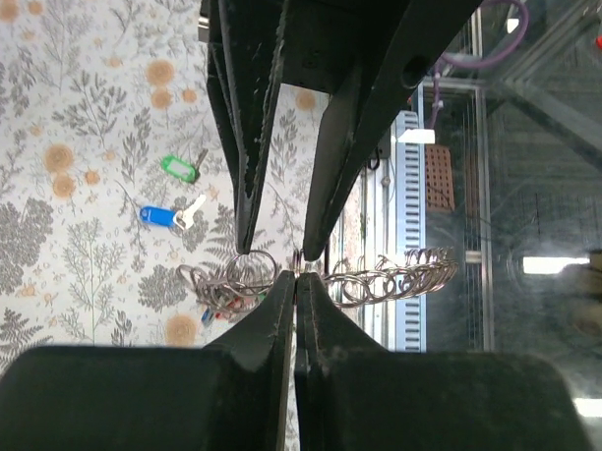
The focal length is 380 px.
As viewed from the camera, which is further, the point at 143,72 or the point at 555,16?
the point at 555,16

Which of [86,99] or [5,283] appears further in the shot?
[86,99]

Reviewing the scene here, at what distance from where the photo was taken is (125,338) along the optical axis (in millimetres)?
480

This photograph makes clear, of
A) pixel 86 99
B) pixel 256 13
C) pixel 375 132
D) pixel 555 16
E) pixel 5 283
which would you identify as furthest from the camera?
pixel 555 16

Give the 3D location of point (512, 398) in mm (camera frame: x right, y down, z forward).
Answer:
(17, 14, 30)

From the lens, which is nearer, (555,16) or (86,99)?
(86,99)

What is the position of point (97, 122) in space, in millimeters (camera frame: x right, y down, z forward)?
(-281, -143, 527)

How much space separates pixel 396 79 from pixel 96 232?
491 millimetres

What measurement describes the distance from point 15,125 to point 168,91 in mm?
213

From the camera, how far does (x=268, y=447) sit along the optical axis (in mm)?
65

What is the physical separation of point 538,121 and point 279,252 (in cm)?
41.8

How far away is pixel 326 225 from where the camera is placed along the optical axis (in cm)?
14.1

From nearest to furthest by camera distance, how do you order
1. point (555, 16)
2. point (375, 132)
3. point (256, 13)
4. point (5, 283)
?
1. point (256, 13)
2. point (375, 132)
3. point (5, 283)
4. point (555, 16)

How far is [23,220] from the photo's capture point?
50.1cm

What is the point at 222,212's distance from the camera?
0.511m

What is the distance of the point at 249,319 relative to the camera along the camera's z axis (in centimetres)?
9.3

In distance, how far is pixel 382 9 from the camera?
11.7 cm

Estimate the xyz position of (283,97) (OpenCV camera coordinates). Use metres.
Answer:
(-0.024, -0.181, 0.542)

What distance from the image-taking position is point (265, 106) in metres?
0.118

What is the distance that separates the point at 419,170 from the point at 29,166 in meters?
0.532

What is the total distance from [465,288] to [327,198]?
43.1 centimetres

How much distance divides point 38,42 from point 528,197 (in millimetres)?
728

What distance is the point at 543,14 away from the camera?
22.87 inches
